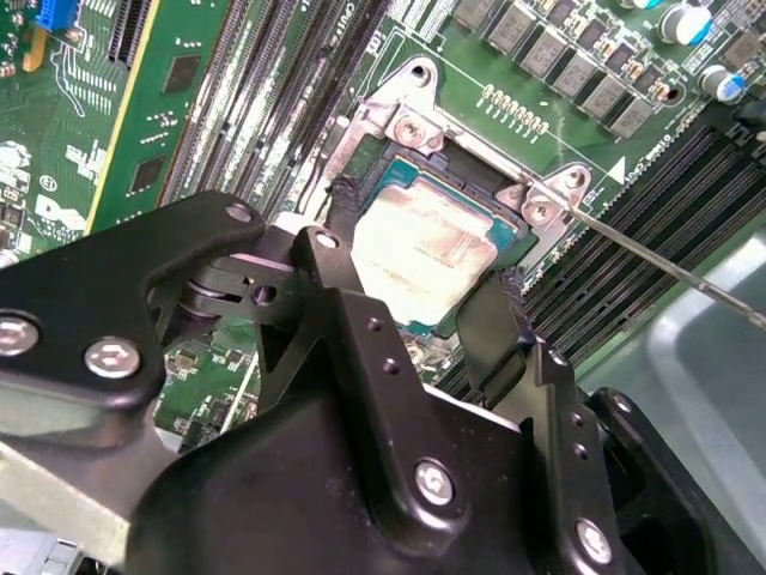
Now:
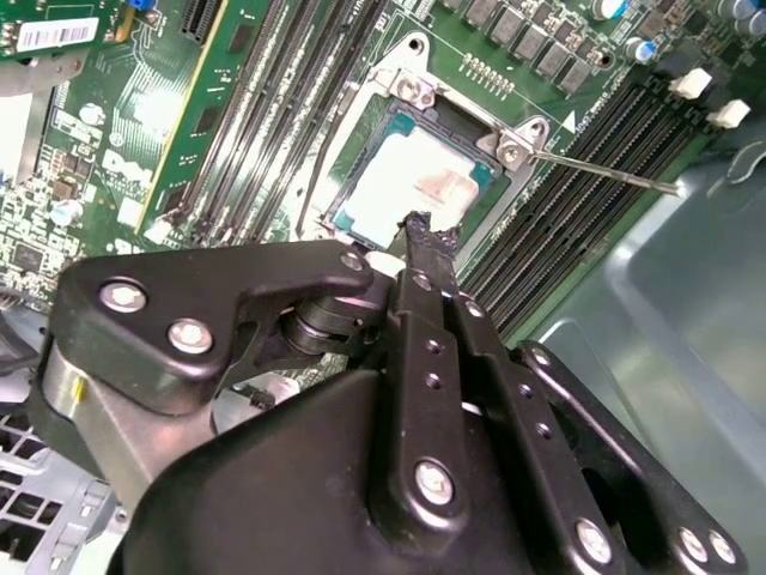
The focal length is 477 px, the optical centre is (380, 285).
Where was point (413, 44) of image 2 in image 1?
[417, 73]
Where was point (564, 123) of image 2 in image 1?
[610, 172]
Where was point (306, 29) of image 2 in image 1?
[276, 52]
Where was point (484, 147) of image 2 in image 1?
[505, 201]
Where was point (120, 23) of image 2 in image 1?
[25, 50]
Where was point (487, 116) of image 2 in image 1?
[511, 165]
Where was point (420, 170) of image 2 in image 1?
[424, 230]
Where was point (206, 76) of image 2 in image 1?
[135, 124]
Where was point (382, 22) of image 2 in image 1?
[375, 43]
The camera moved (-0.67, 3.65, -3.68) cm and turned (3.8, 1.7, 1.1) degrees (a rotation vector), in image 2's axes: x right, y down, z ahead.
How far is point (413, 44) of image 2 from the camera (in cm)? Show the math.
Same point in image 1: (417, 73)
Lens distortion: small
Corrected for the turn = (417, 73) rotated by (-3.8, -1.7, -1.1) degrees = (398, 110)
Parallax in y = 110 - 44 = 66 px
Pixels from centre = 110 - 285 = -175 px
Depth = (focal length * move down - pixels from centre * move ahead) / parallax = (477 * 3.65 - (-175) * (-3.68)) / 66 = (1741.05 - 644) / 66 = 1097.05 / 66 = 16.6 cm
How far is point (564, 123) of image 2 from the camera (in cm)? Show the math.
Same point in image 1: (610, 172)
Lens distortion: small
Corrected for the turn = (610, 172) rotated by (-3.8, -1.7, -1.1) degrees = (588, 202)
Parallax in y = 202 - 123 = 79 px
Pixels from centre = 202 - 285 = -83 px
Depth = (focal length * move down - pixels from centre * move ahead) / parallax = (477 * 3.65 - (-83) * (-3.68)) / 79 = (1741.05 - 305.44) / 79 = 1435.61 / 79 = 18.2 cm
